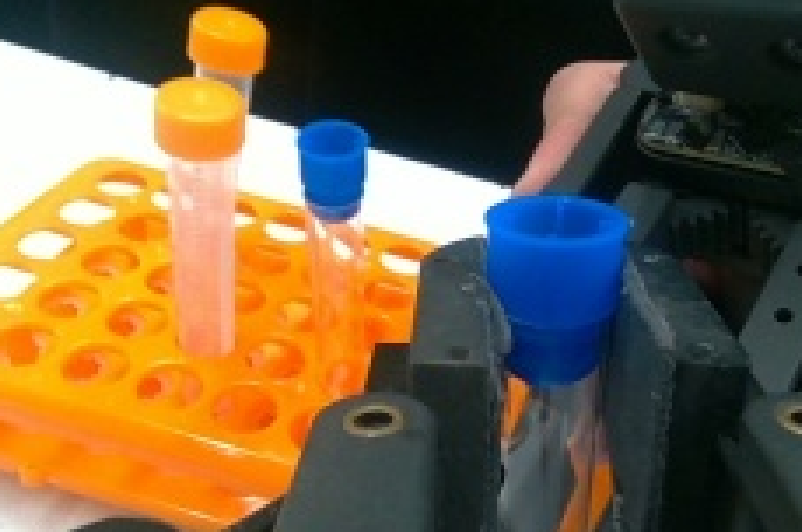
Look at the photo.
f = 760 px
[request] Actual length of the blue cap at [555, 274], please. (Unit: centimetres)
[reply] 2.6 centimetres.
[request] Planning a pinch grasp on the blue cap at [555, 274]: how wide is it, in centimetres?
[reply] 1.6 centimetres.
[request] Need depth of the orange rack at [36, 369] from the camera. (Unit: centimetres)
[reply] 20.9 centimetres.
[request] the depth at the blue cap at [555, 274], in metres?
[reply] 0.095 metres.
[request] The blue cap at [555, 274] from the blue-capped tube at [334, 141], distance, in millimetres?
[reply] 95 millimetres.
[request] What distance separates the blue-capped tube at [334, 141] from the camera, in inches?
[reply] 6.9 inches.
